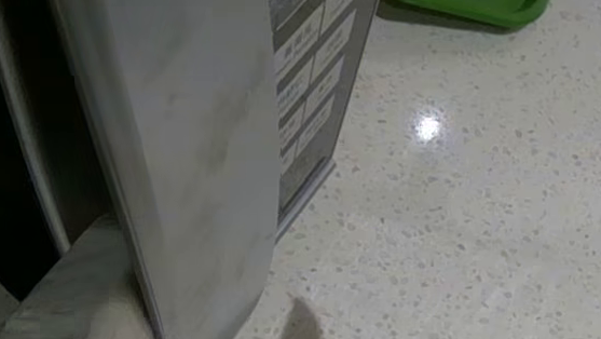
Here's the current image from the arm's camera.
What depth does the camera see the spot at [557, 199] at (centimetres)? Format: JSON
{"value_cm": 33.1}
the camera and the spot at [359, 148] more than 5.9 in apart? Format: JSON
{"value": true}
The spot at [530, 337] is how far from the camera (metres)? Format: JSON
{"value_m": 0.290}
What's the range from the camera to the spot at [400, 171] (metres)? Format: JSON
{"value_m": 0.324}
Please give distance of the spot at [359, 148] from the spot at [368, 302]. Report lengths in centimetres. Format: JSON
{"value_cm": 7.6}
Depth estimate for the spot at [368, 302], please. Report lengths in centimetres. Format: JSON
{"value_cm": 28.9}
